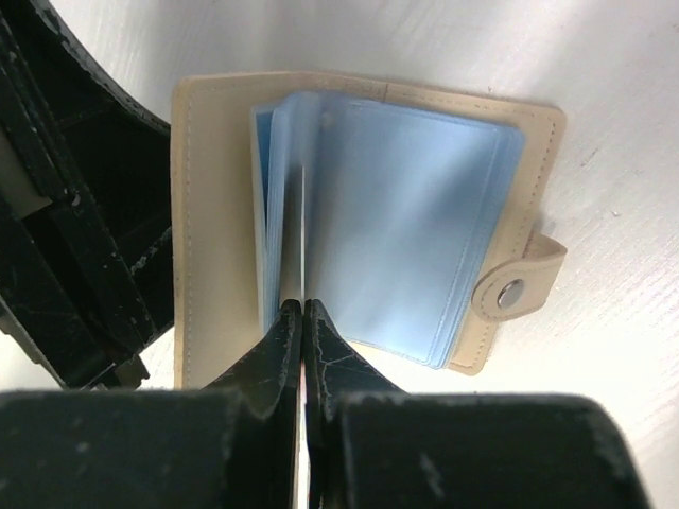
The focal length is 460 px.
Distance, pixel <85, 144> to pixel <79, 374> (cm)? approx 5.2 centimetres
What distance separates pixel <79, 374> from the camera (cm)? Its depth is about 9.6 centimetres.
What is the distance between the camera and pixel <143, 71> (cm)? Somewhere near 18.0 centimetres.
Pixel <660, 473> is how far from the camera (cm)? It's about 18.9 centimetres away.
Range to pixel <365, 265> (cm)? I'd estimate 18.9 centimetres.
